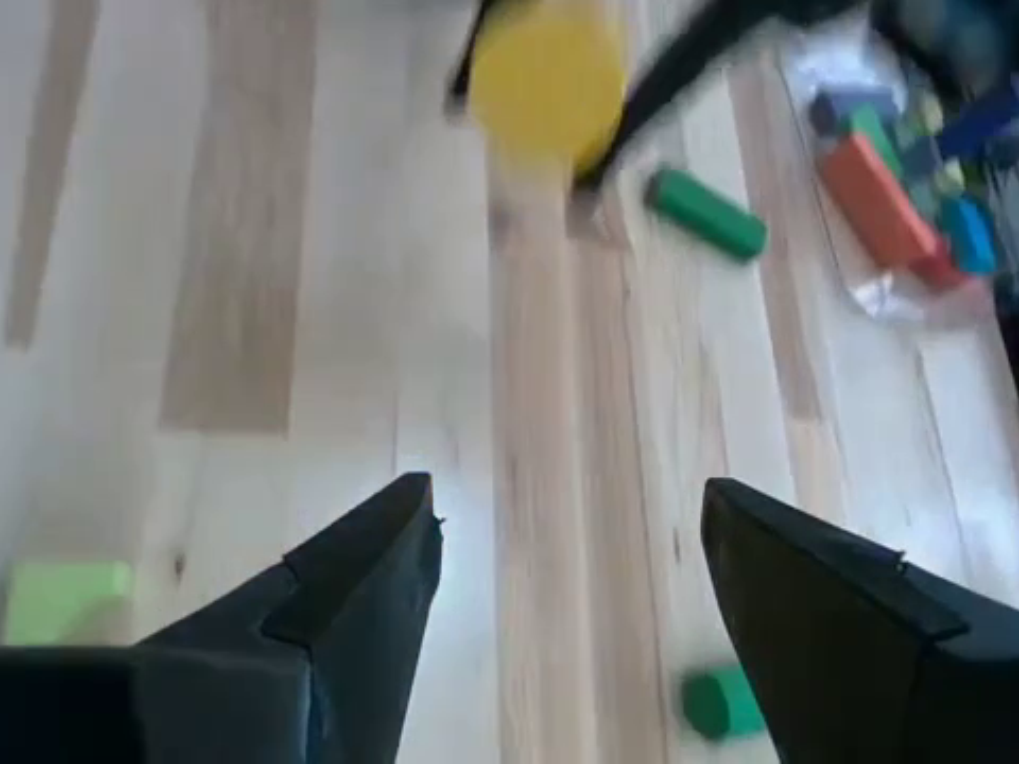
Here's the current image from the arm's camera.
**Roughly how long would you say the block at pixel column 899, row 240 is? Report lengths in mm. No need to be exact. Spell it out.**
eighty-nine millimetres

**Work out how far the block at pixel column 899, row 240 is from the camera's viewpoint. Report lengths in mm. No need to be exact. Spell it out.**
four hundred forty-one millimetres

